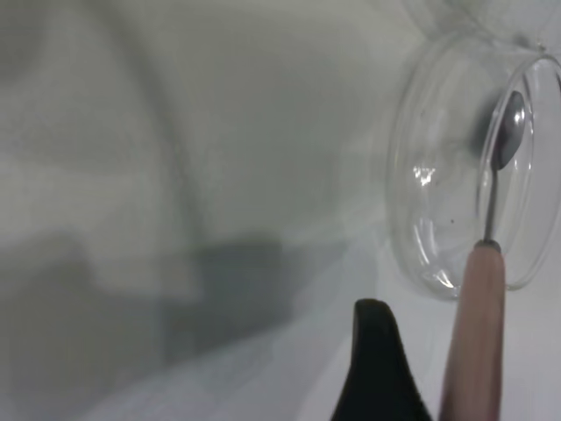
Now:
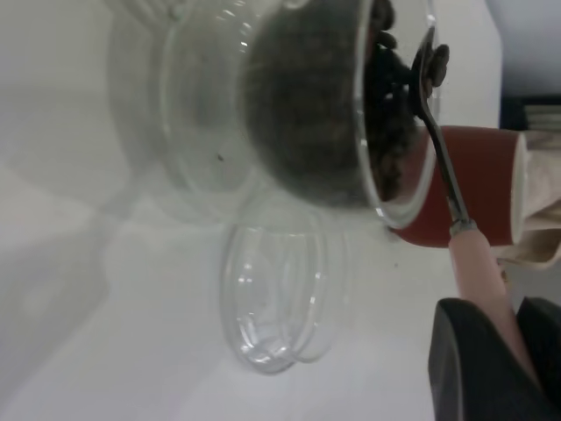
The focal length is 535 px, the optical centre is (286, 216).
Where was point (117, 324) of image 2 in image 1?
[290, 188]
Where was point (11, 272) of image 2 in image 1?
[164, 71]
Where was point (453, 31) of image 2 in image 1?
out of view
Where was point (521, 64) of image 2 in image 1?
out of view
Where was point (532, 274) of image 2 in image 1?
out of view
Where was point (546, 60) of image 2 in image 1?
out of view
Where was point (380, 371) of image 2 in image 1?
out of view
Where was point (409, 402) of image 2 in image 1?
out of view
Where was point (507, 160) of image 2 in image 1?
out of view
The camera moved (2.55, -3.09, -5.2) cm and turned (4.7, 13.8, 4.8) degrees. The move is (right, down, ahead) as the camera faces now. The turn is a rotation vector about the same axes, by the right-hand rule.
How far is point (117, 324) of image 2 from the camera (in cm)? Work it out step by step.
Match in image 1: (290, 188)
Lens distortion: small
Without the rotation = (290, 188) rotated by (-4.7, -13.8, -4.8) degrees = (158, 237)
Parallax in y = 237 - 324 = -87 px
Pixels from centre = 237 - 216 = 21 px
Depth = (focal length * move down - pixels from centre * move ahead) / parallax = (535 * (-3.09) - 21 * (-5.2)) / (-87) = (-1653.15 - (-109.2)) / (-87) = -1543.95 / (-87) = 17.7 cm
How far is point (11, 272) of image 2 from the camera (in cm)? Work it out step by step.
Match in image 1: (164, 71)
Lens distortion: small
Without the rotation = (164, 71) rotated by (-4.7, -13.8, -4.8) degrees = (10, 123)
Parallax in y = 123 - 272 = -149 px
Pixels from centre = 123 - 216 = -93 px
Depth = (focal length * move down - pixels from centre * move ahead) / parallax = (535 * (-3.09) - (-93) * (-5.2)) / (-149) = (-1653.15 - 483.6) / (-149) = -2136.75 / (-149) = 14.3 cm
